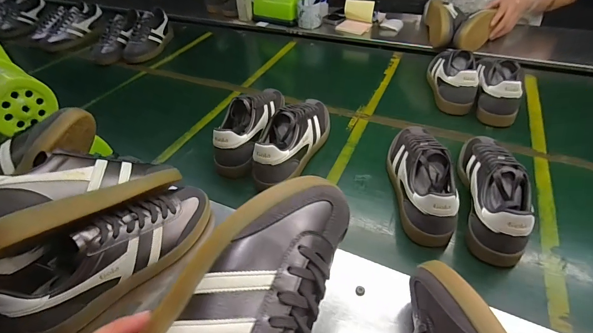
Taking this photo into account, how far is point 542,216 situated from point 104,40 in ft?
4.028

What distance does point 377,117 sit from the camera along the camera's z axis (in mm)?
750

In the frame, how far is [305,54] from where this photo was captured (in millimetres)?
1163

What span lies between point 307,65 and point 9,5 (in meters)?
1.246

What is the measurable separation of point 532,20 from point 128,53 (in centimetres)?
130.8

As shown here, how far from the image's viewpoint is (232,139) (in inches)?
22.57

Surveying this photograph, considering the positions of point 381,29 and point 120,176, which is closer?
point 120,176

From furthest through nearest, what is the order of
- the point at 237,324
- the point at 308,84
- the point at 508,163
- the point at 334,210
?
the point at 308,84 > the point at 508,163 > the point at 334,210 > the point at 237,324

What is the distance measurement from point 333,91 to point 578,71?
71.3 centimetres

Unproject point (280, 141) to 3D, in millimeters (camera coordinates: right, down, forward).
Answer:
(-30, -47, 598)

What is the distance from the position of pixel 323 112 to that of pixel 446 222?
1.143 feet

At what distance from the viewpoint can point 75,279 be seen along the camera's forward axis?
1.202ft

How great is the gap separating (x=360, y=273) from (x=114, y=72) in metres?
0.998

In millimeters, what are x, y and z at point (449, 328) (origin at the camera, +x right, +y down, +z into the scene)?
(146, 155, 302)

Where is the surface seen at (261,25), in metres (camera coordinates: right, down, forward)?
(-0.129, -0.523, 1.169)

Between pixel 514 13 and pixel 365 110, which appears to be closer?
pixel 365 110

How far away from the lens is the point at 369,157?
2.125 feet

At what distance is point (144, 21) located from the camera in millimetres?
1043

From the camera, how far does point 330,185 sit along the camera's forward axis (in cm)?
29.5

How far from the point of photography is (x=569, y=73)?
834mm

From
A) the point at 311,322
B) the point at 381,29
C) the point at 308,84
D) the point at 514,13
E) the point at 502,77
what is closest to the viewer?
the point at 311,322

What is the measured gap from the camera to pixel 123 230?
405 mm

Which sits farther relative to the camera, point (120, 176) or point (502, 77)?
point (502, 77)
